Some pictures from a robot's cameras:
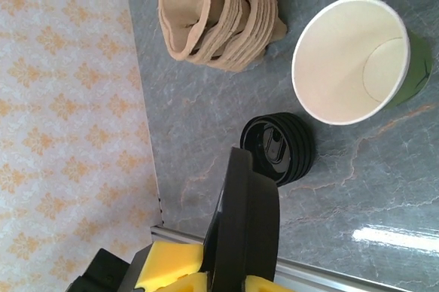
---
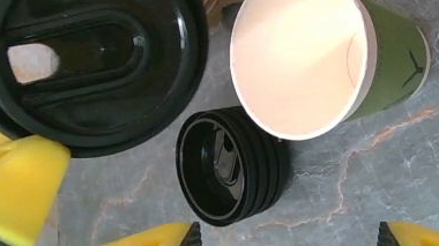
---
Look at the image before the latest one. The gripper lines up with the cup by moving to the right.
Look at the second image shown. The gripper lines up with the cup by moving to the right.
